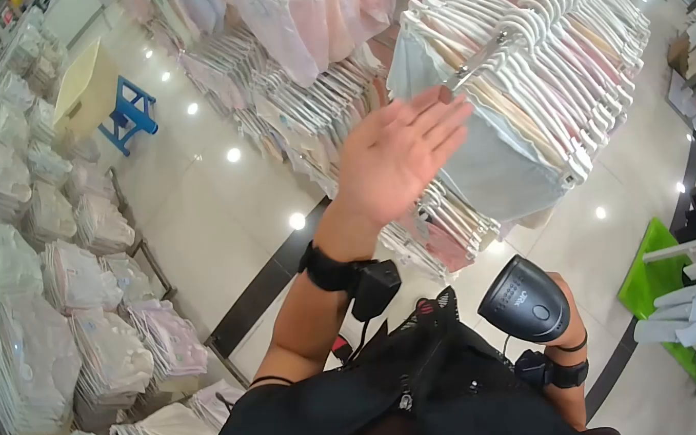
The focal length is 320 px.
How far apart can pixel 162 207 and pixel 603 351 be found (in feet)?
8.924

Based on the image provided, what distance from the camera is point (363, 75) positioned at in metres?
0.683

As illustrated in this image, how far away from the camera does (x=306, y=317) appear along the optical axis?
12.97 inches

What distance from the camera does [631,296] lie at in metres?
1.179

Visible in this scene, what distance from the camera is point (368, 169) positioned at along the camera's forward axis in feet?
0.849

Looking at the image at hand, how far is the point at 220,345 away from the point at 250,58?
133.0 cm

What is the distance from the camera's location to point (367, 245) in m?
0.293

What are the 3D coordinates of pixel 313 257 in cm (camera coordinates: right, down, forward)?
(-3.3, 3.8, 29.8)

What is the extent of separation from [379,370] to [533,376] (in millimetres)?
183

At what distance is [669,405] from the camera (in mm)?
1119

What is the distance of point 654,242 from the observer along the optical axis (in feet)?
3.980

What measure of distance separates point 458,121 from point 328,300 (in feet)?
0.718

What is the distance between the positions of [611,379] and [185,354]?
2.087 meters

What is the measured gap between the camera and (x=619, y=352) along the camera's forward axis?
114.1 centimetres

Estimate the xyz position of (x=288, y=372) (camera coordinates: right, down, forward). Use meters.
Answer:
(-0.069, 0.162, 0.303)

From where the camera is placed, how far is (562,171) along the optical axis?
25.6 cm

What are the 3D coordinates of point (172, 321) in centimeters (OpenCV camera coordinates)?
(-75.7, 42.2, 112.4)

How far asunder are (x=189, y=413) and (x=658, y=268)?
2.294 m
